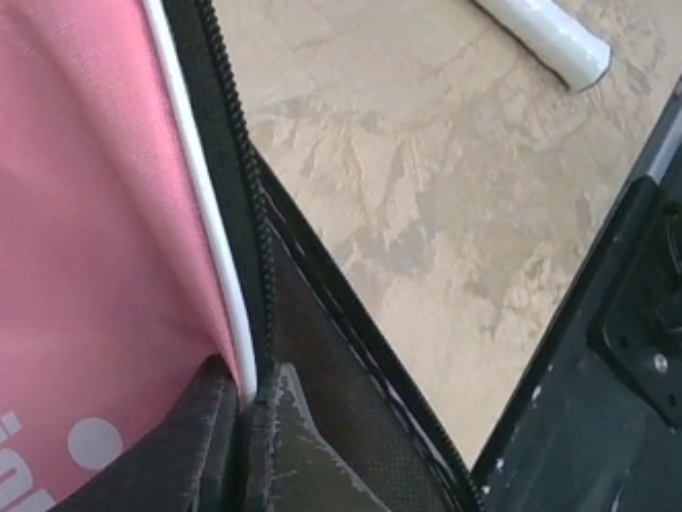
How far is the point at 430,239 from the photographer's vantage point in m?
0.363

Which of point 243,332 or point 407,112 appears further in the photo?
point 407,112

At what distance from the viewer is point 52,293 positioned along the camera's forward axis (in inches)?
5.80

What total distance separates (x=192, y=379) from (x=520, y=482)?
241mm

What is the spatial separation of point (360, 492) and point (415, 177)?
290mm

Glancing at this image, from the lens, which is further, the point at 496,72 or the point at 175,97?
the point at 496,72

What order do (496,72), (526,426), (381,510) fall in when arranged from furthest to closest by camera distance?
(496,72) → (526,426) → (381,510)

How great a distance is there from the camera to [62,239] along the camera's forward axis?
143 mm

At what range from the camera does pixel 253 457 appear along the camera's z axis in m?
0.098

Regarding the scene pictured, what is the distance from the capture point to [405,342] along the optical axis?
33.7 cm

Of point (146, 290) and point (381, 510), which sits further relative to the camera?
point (146, 290)

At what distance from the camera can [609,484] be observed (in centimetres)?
37.3

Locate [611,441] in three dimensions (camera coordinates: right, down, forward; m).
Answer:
(0.126, 0.087, 0.383)

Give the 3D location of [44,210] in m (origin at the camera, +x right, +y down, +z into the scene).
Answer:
(-0.054, -0.008, 0.143)

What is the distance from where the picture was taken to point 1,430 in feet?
0.512

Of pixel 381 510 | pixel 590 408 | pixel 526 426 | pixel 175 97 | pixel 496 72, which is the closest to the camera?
pixel 381 510

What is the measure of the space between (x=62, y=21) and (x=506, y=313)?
0.931ft

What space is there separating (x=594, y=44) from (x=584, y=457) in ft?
0.729

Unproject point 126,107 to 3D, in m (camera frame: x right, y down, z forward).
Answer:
(-0.035, -0.024, 0.129)

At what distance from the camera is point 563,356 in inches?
15.21

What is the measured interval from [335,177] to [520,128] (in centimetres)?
13.1

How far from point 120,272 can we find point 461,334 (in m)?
0.236

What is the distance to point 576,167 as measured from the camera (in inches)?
17.42
